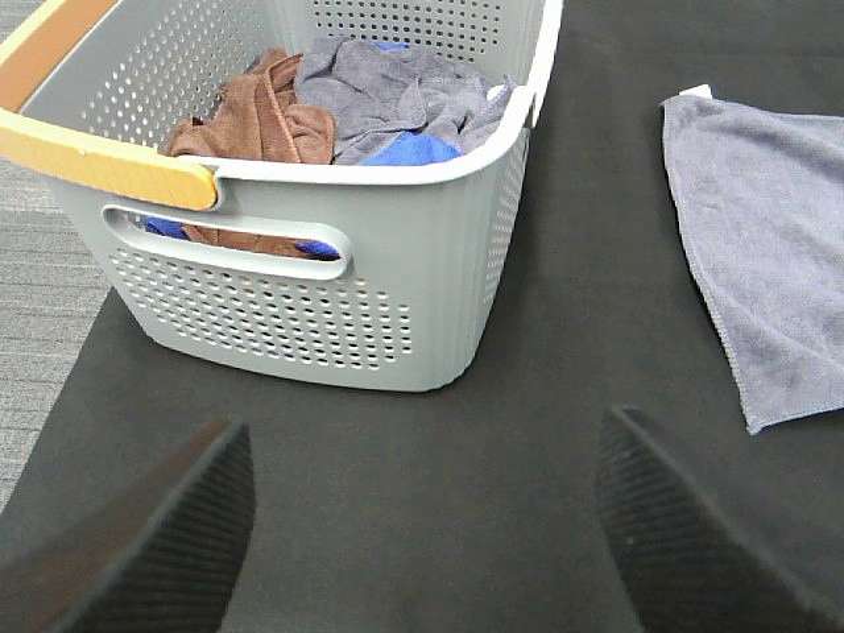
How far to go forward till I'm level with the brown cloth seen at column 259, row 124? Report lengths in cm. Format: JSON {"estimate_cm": 41}
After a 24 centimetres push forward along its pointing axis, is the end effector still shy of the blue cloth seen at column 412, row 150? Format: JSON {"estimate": true}
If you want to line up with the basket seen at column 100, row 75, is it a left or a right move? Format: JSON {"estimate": "left"}
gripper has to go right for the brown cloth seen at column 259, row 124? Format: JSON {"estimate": false}
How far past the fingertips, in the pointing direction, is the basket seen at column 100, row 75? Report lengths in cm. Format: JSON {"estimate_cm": 32}
